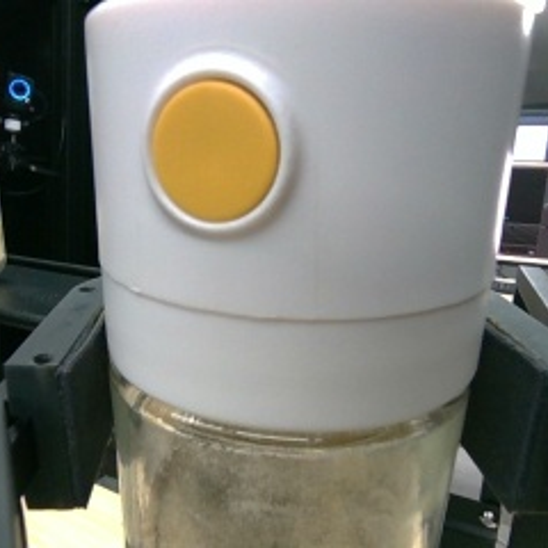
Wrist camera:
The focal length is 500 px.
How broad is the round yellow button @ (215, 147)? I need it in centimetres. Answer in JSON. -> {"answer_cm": 1.4}
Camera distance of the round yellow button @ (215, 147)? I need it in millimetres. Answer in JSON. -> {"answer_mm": 52}
